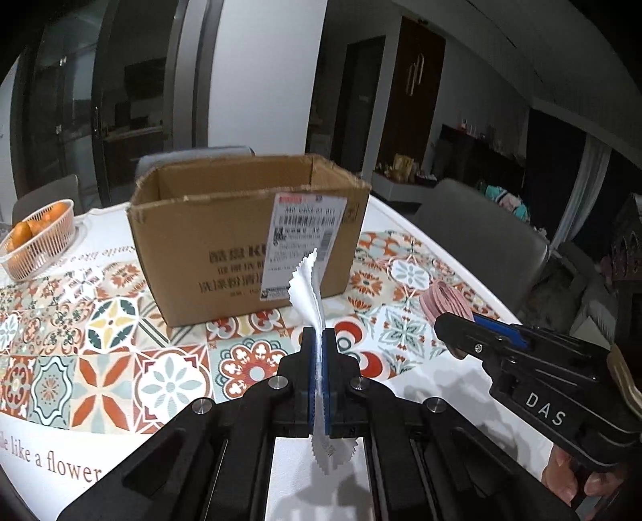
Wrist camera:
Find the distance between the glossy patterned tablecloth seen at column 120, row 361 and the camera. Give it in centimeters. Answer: 19.1 cm.
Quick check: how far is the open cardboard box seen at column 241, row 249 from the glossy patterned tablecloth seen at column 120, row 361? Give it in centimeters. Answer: 18.8 cm.
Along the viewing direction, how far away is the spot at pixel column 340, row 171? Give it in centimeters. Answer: 28.1 cm.
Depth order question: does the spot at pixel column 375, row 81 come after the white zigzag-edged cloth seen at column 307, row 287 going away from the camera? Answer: Yep.
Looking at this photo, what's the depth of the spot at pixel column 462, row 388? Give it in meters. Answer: 0.225 m.
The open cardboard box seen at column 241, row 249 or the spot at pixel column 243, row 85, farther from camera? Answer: The spot at pixel column 243, row 85.
